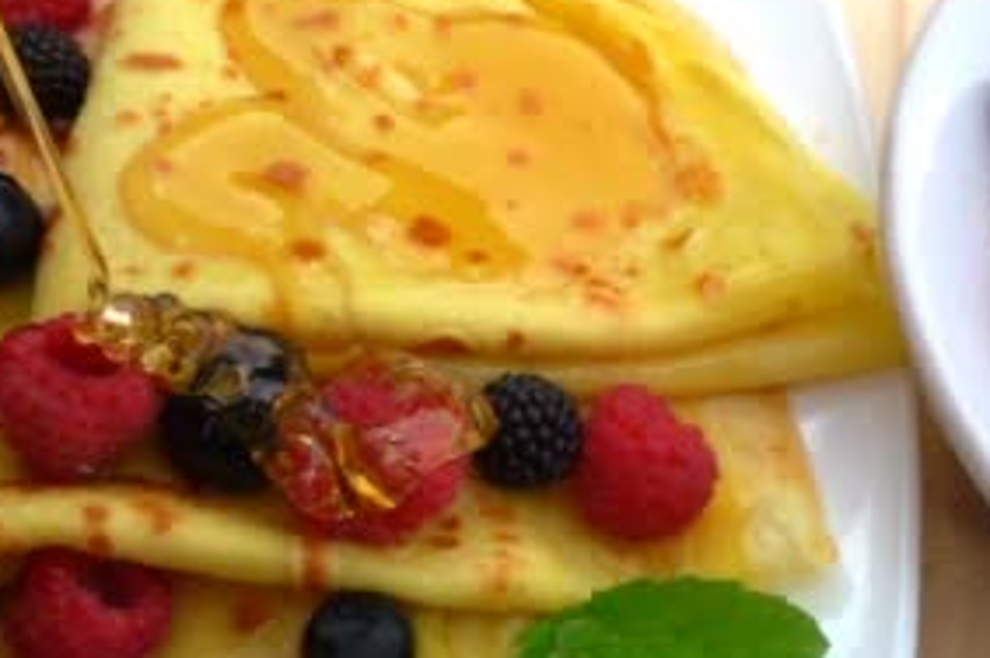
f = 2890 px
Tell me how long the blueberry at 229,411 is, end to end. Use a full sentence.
Tip to tip, the blueberry at 229,411 measures about 19mm.
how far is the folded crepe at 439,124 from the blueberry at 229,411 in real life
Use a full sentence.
Taking depth into account, the blueberry at 229,411 and the folded crepe at 439,124 are 54mm apart.
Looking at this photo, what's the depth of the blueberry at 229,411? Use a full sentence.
The z-distance from the camera to the blueberry at 229,411 is 322mm.
